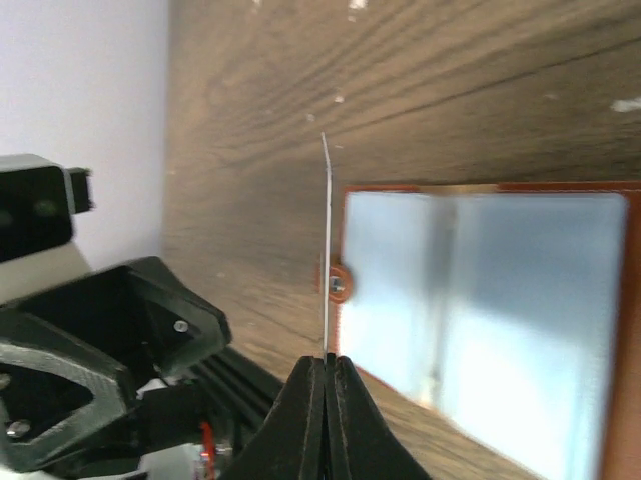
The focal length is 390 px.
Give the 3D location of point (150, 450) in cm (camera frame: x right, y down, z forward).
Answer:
(-16.5, 20.8, 38.1)

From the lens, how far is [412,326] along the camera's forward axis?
0.598 feet

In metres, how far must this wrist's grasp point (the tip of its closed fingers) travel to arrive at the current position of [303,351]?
0.194

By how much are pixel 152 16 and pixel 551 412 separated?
2.661ft

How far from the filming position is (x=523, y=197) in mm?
142

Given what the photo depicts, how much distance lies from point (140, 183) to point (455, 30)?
0.625 meters

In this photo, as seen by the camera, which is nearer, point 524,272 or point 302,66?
point 524,272

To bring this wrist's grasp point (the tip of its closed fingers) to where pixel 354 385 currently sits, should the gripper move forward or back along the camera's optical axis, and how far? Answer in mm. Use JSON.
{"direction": "back", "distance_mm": 19}

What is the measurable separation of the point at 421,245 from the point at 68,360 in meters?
0.147

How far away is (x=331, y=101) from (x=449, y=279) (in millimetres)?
152

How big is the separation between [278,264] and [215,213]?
16.8cm

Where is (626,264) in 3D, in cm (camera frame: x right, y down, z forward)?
(9.1, 0.7, 11.4)

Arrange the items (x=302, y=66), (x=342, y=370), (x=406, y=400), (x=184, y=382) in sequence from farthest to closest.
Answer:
1. (x=184, y=382)
2. (x=302, y=66)
3. (x=406, y=400)
4. (x=342, y=370)

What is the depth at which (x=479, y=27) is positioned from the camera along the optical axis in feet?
0.548

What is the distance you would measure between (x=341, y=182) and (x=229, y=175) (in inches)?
7.96

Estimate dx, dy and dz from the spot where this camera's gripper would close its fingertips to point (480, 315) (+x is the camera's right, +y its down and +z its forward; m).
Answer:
(0.062, -0.005, 0.058)

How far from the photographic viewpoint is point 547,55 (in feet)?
0.468

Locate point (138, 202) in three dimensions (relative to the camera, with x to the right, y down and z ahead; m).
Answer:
(-0.313, -0.065, 0.677)

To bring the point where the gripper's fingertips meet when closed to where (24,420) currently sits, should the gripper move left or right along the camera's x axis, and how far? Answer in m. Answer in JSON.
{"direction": "left", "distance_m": 0.121}

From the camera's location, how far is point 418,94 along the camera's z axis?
19.5cm

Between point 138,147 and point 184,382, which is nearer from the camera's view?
point 184,382

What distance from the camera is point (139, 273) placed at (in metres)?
0.197

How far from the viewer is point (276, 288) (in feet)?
1.050

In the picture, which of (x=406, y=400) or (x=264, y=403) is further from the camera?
(x=264, y=403)

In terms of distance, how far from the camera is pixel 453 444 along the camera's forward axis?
17.5cm

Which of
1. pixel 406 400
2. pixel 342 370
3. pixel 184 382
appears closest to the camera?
pixel 342 370

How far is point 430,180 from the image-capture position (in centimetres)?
18.8
